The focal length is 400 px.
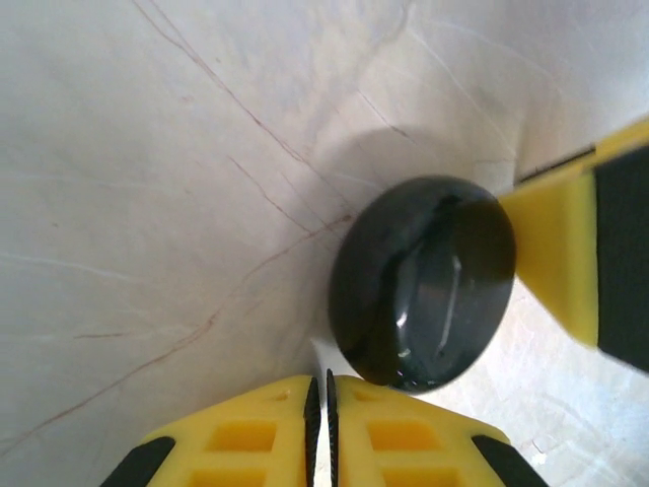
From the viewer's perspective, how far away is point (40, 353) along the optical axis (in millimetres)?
62

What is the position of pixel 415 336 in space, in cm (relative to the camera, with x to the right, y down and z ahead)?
(1.8, 1.7, 7.4)

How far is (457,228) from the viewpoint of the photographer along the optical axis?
7.7cm

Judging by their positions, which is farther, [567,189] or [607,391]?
[607,391]

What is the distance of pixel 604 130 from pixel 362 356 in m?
0.129

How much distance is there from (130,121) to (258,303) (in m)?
0.040

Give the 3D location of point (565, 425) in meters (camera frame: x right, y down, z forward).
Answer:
(0.112, 0.082, 0.179)

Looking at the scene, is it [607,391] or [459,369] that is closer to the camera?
[459,369]

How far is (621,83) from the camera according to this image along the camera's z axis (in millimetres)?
140

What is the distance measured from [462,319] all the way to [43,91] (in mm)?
81

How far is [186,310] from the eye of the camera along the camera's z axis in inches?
2.87

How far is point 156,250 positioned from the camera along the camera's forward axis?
6.8cm

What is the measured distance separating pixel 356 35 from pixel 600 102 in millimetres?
106

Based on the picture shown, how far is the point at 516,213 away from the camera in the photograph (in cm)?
9.1

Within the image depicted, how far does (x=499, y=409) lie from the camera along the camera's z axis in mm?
143

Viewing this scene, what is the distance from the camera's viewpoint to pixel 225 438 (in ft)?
0.218

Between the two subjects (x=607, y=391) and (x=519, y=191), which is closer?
(x=519, y=191)
